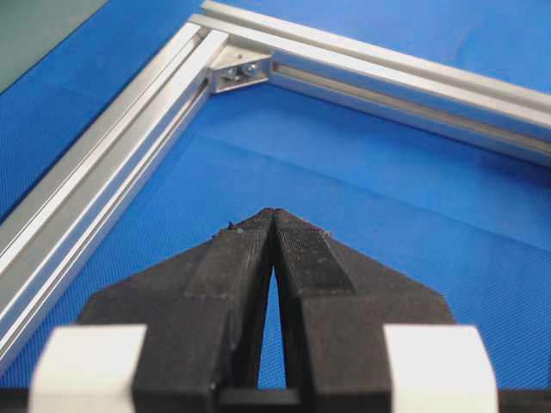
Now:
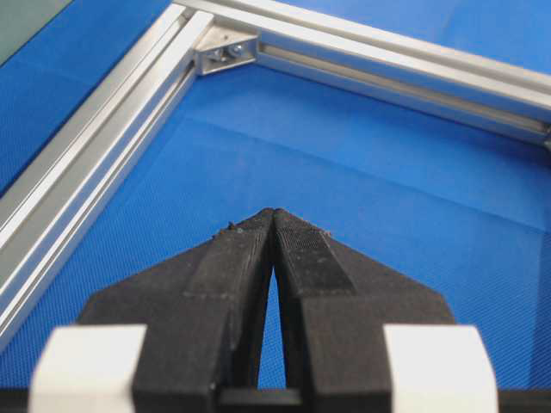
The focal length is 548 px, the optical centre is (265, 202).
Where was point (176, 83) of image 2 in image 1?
[189, 101]
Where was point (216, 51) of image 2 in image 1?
[230, 69]
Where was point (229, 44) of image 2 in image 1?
[243, 63]
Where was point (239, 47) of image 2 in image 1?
[253, 66]
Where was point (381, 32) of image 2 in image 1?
[394, 54]
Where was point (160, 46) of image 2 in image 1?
[175, 63]
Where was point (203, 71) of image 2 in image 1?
[216, 90]
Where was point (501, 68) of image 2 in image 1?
[514, 91]
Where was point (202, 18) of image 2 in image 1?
[217, 37]
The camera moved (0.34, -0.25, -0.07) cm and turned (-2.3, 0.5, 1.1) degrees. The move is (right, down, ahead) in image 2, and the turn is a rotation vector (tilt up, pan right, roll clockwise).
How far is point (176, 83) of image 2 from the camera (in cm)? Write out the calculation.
Match in image 1: (189, 101)
Lens distortion: small
Without the rotation = (189, 101) rotated by (2.3, -0.5, -1.1) degrees = (181, 79)
Shift in x = 181 - 176 = 5 px, too small to triangulate
Depth by eye ≈ 31.8 cm
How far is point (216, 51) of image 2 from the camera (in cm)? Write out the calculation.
Match in image 1: (230, 69)
Lens distortion: small
Without the rotation = (230, 69) rotated by (2.3, -0.5, -1.1) degrees = (222, 46)
Shift in x = 222 - 216 = 6 px, too small to triangulate
Depth by eye ≈ 32.0 cm
